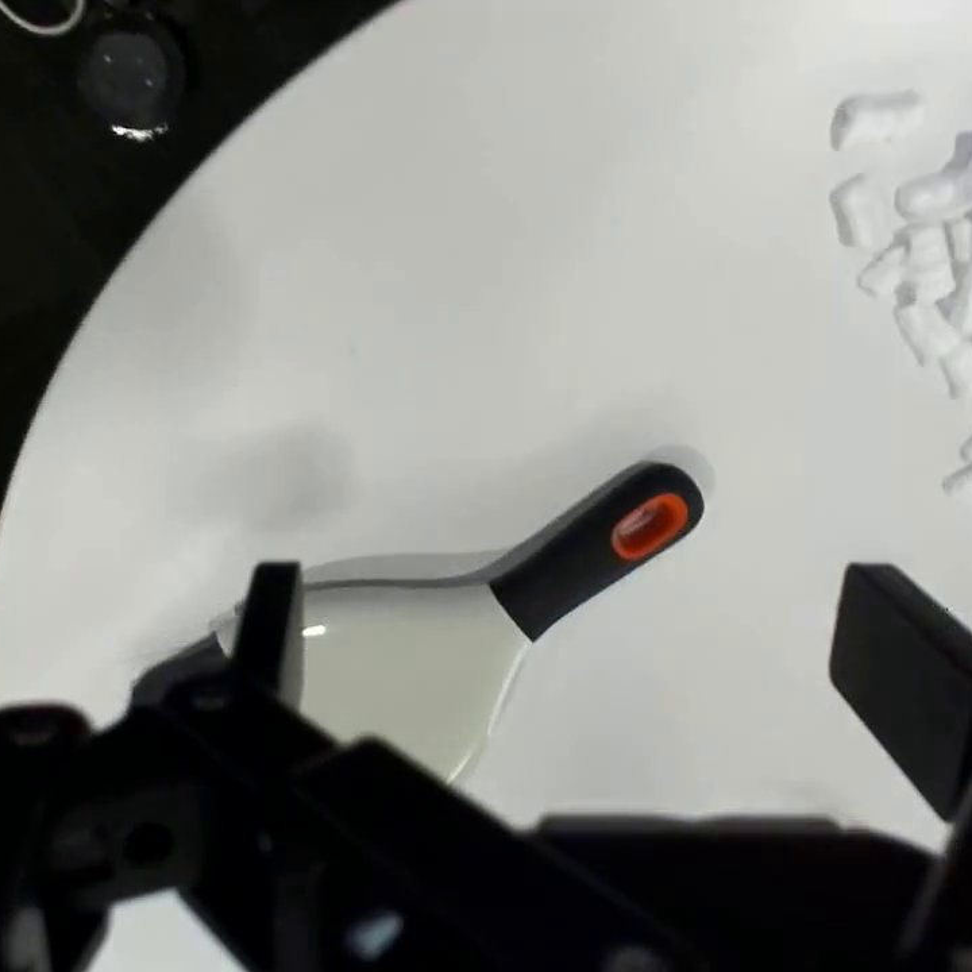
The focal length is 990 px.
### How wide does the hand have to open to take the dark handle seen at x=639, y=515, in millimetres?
37

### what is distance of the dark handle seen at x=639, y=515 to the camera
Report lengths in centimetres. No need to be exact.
43

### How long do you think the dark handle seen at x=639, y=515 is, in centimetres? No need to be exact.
10

